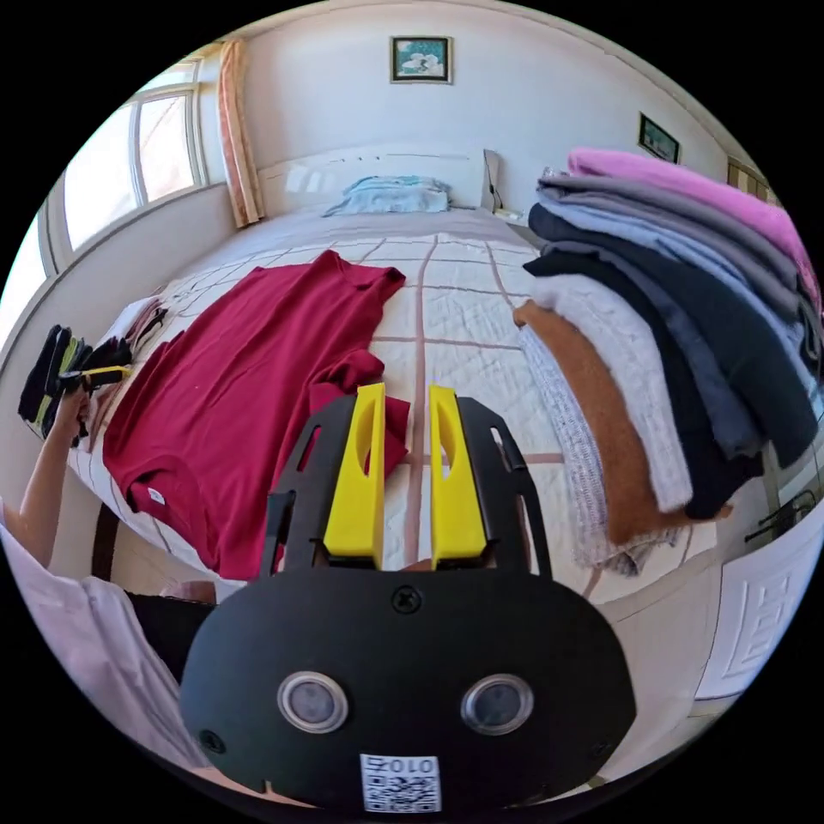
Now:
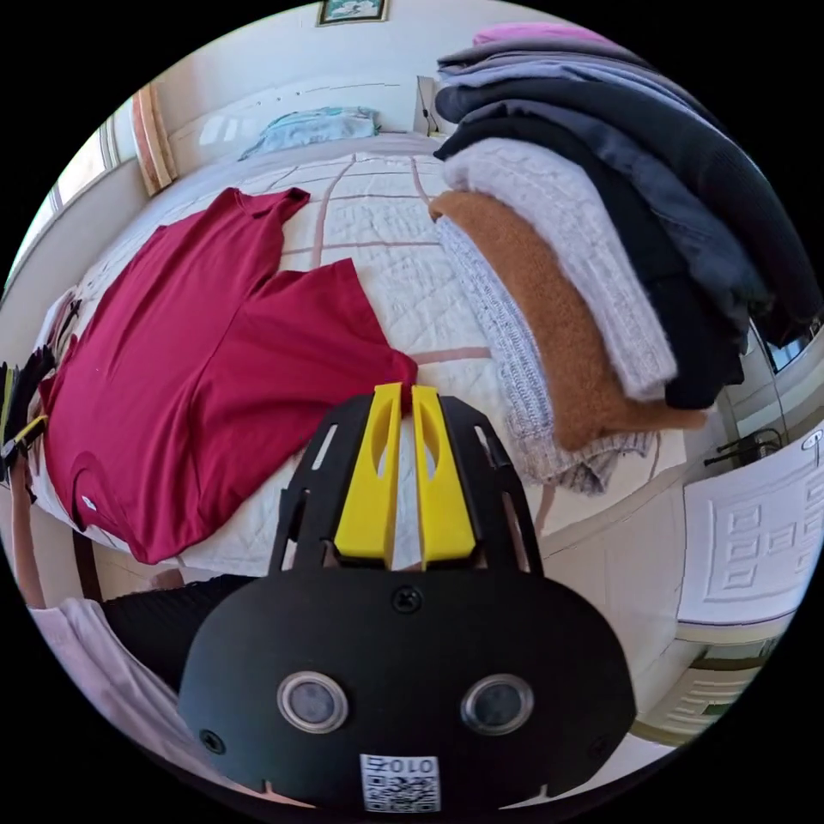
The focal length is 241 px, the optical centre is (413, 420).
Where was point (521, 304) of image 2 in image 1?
[593, 428]
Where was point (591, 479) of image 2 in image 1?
[630, 564]
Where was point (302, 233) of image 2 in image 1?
[403, 318]
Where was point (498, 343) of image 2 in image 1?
[571, 455]
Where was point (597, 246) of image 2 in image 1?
[654, 409]
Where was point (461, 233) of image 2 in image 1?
[545, 350]
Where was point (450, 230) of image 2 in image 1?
[534, 343]
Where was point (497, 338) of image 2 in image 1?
[571, 451]
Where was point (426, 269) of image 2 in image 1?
[511, 374]
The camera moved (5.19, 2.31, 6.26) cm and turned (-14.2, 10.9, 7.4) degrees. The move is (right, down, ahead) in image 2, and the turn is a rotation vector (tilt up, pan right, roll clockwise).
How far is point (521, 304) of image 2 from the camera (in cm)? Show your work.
Match in image 1: (593, 428)
Lens distortion: too large to triangulate
Depth ~ 15.5 cm
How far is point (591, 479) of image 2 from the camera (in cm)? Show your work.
Match in image 1: (630, 564)
Lens distortion: too large to triangulate
Depth ~ 17.3 cm
